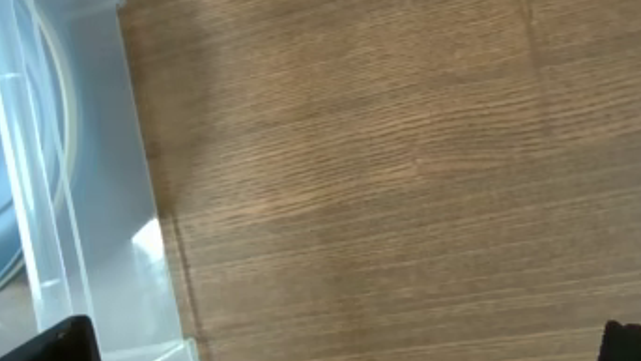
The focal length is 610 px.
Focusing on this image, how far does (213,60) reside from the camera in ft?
1.18

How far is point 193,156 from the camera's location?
0.36m

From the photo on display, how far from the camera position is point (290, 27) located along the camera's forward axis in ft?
1.14

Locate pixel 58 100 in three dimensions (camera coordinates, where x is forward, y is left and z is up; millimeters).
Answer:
(297, 125, 39)

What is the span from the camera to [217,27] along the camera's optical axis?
0.36 metres

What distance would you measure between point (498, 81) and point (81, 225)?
0.22m

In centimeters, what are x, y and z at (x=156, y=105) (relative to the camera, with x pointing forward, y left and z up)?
(36.9, 9.8, 4.5)

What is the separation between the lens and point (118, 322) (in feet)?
1.01

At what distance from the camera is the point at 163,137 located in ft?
1.21

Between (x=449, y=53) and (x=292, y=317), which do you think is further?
(x=292, y=317)

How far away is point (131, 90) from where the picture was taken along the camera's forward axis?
1.199ft

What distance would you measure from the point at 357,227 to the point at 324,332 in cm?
6.3

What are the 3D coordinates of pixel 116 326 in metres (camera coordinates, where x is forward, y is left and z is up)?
(0.304, 0.097, -0.069)

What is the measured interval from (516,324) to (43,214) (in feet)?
0.78

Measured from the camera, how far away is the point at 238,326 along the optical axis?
0.36m

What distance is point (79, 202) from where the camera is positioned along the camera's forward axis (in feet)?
0.94

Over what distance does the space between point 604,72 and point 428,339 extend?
174 mm

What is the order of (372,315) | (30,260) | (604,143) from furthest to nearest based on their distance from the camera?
(372,315)
(604,143)
(30,260)

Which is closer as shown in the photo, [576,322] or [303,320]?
[576,322]

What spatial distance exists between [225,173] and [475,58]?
15.8 centimetres

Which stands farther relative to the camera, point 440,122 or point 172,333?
point 172,333

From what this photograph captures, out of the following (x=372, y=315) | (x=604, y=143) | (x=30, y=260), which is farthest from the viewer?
(x=372, y=315)

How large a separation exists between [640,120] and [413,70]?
12.4 centimetres
